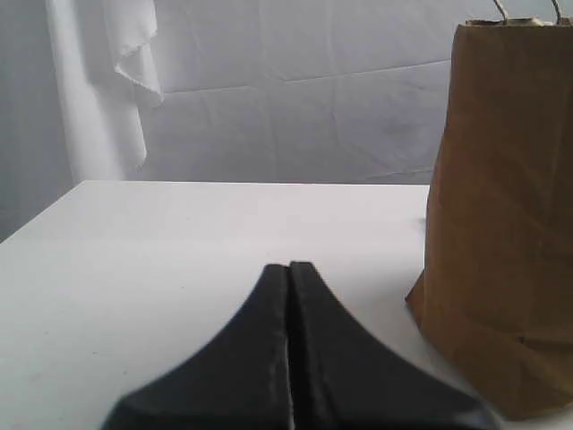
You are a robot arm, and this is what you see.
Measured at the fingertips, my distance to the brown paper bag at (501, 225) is twenty-one centimetres.
